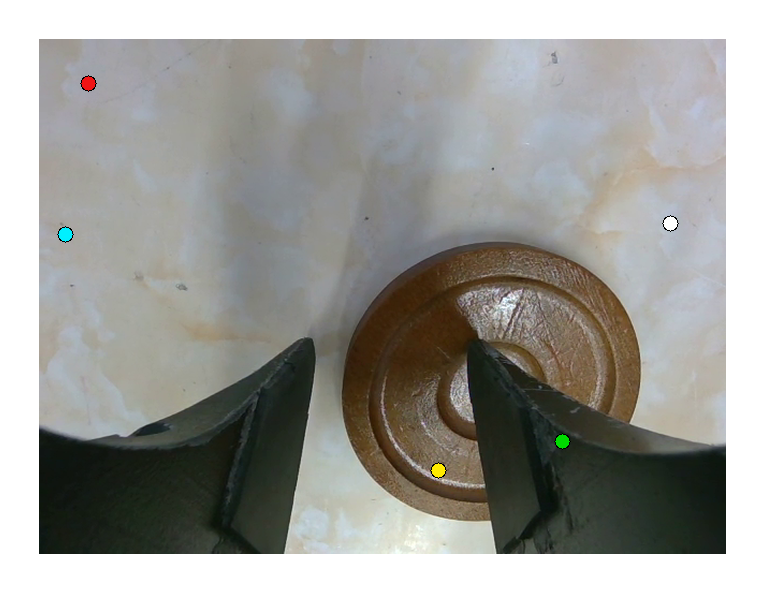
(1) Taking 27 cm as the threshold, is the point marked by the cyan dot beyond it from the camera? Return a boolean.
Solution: False
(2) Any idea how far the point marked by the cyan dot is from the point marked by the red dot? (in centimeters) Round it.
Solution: 5
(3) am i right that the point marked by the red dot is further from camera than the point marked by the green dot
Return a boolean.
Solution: True
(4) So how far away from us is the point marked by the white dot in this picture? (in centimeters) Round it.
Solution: 15
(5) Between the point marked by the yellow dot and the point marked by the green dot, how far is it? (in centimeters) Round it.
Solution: 10
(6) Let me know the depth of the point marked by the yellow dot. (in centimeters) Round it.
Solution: 16
